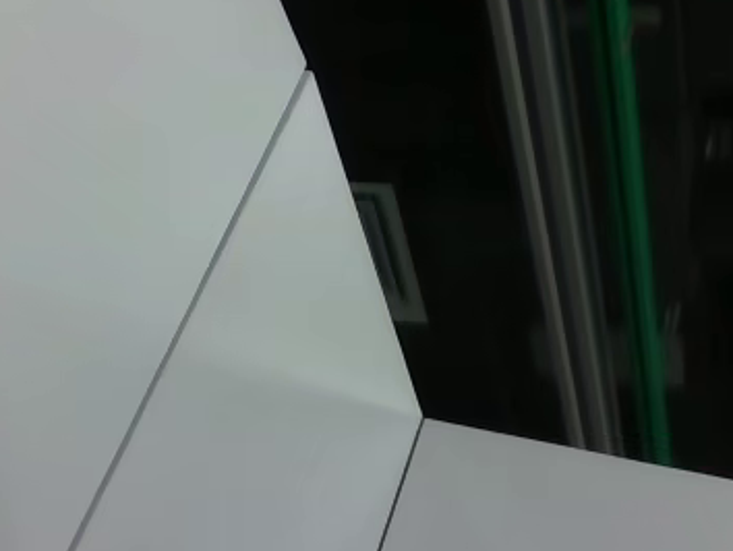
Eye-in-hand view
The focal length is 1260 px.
How far does the camera sit from the spot at pixel column 601, row 516? Give it in meters. Reply in plain English.
Measured from the camera, the spot at pixel column 601, row 516 is 1.06 m away.
does the spot at pixel column 479, row 477 sit closer to the lens than the spot at pixel column 431, row 388 does
(Y/N)
Y
Give me the range from the camera to the spot at pixel column 547, row 382. Give it in meters. Reply in plain English.
Measured from the camera, the spot at pixel column 547, row 382 is 3.43 m away.
Which is at a greater distance from the camera, the spot at pixel column 616, row 421 or the spot at pixel column 278, row 320? Reply in plain English.
Of the spot at pixel column 616, row 421 and the spot at pixel column 278, row 320, the one farther from the camera is the spot at pixel column 616, row 421.
What's the depth of the spot at pixel column 644, row 429 in this frame? Give it in meters. Reply in plain English.
In this image, the depth of the spot at pixel column 644, row 429 is roughly 3.52 m.
